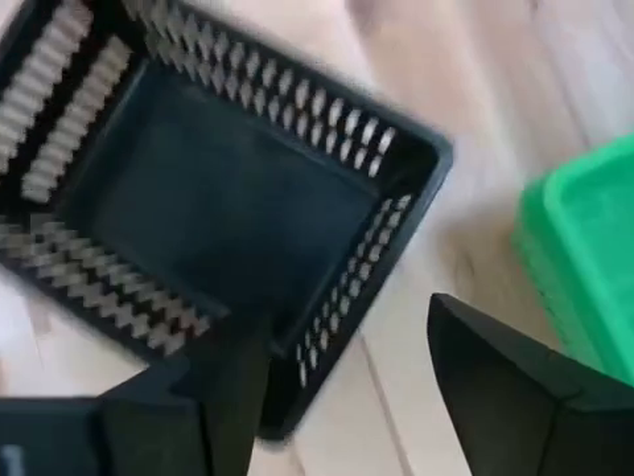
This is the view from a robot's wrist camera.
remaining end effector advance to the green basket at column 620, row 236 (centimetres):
6.8
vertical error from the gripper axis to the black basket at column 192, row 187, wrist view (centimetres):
up: 0.9
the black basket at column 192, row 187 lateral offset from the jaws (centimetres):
left: 6.6
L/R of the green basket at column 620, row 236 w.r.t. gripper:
right
